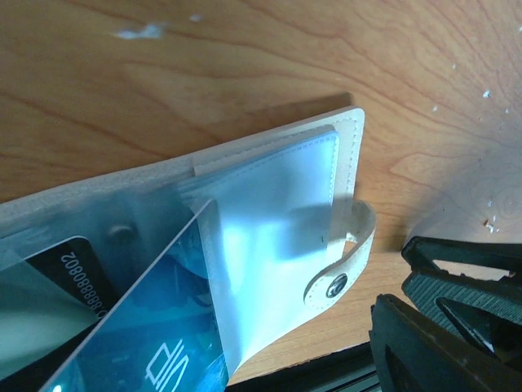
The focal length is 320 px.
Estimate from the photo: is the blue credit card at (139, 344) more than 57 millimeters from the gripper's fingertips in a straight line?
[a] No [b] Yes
a
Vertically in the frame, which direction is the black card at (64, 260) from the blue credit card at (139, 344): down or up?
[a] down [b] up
b
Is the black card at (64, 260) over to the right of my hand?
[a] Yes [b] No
b
